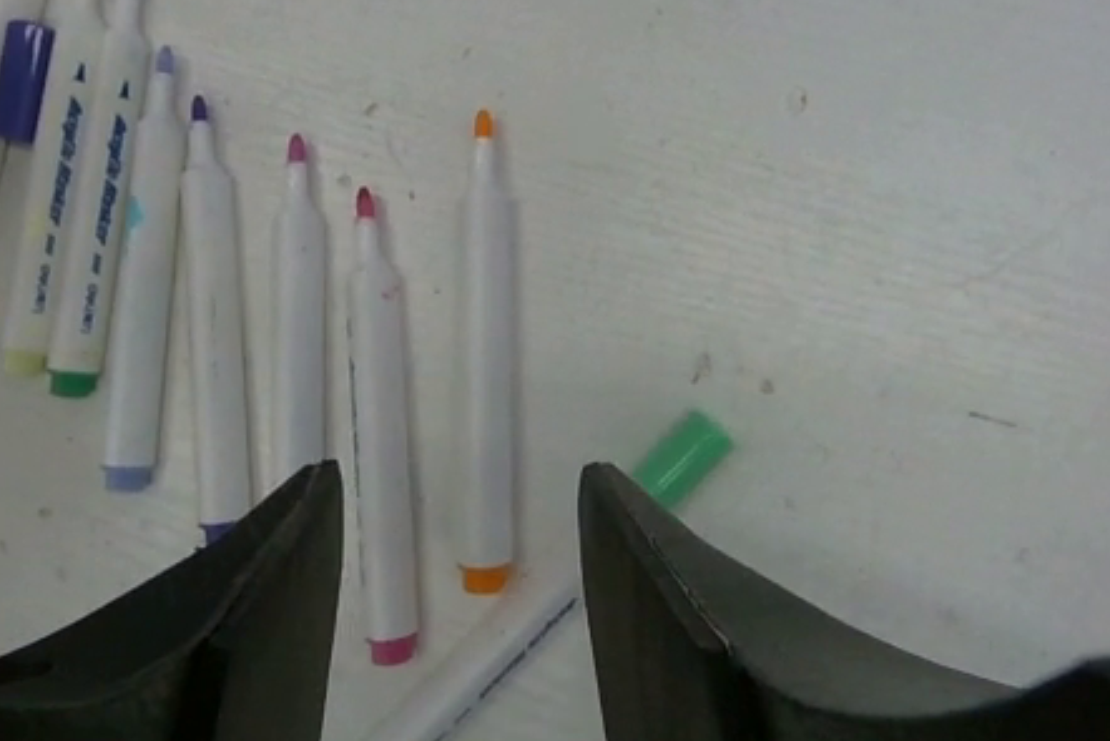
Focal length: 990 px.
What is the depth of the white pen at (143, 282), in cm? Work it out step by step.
Physical span ≈ 11.2 cm
Endpoints: (126, 492), (164, 46)
Span in the image = √((164 - 126)² + (492 - 46)²) = 448 px
Depth = focal length × physical span / span in the image = 990 × 11.2 / 448 = 24.8 cm
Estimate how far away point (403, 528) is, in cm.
23.4
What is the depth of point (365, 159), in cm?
24.4
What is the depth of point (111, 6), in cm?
25.8
